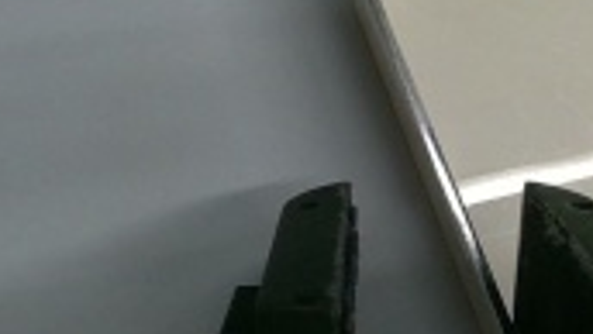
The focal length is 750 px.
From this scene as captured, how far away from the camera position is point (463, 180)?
5.08 inches

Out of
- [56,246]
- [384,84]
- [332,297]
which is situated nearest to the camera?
[332,297]

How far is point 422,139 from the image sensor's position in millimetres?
110

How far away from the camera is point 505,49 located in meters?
0.142

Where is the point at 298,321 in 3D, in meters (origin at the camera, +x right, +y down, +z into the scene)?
(0.000, 0.015, 0.071)

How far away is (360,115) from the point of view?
131mm

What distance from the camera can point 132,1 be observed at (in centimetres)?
13.1

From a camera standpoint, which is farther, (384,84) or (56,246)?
(384,84)

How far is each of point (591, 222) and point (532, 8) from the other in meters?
0.078

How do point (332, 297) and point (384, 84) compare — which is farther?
point (384, 84)

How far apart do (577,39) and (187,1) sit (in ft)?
0.251

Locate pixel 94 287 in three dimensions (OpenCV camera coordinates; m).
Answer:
(-0.029, 0.017, 0.110)

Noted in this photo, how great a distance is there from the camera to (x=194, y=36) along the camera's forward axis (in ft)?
0.429

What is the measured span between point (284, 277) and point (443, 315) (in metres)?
0.051

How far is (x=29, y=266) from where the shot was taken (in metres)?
0.110

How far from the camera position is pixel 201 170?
0.396 feet

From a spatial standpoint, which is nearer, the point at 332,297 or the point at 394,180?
the point at 332,297

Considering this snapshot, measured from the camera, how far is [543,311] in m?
0.084

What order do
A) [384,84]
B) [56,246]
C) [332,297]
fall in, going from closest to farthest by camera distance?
[332,297]
[56,246]
[384,84]

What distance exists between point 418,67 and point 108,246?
0.207 ft

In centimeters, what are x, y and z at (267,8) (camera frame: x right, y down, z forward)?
(-0.5, -2.8, 13.6)
